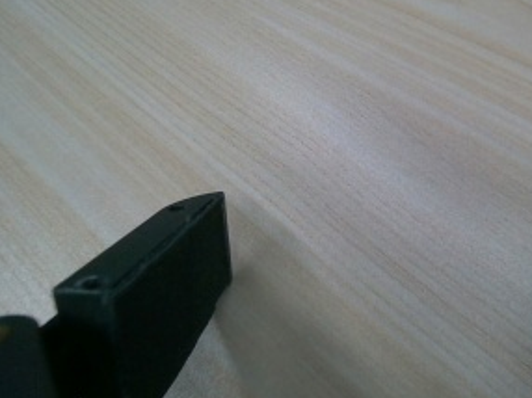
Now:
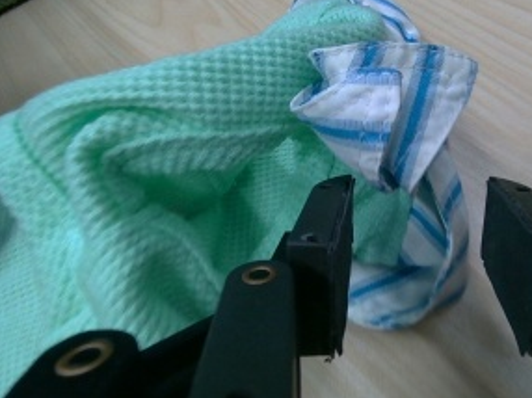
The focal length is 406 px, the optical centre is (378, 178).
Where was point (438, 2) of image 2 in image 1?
out of view
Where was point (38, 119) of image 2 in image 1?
out of view
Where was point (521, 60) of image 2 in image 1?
out of view
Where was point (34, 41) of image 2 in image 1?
out of view
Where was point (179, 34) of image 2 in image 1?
out of view
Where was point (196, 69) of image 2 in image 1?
out of view
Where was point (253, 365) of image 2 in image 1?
on the gripper
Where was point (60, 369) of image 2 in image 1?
on the gripper
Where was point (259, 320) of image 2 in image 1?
on the gripper
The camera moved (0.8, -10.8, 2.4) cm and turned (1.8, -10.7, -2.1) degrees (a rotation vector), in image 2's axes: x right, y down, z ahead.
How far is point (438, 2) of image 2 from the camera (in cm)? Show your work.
In image 1: out of view, so can't triangulate
Depth by eye ≈ 19.2 cm
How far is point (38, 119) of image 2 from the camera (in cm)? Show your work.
In image 1: out of view, so can't triangulate
Depth by eye ≈ 9.2 cm
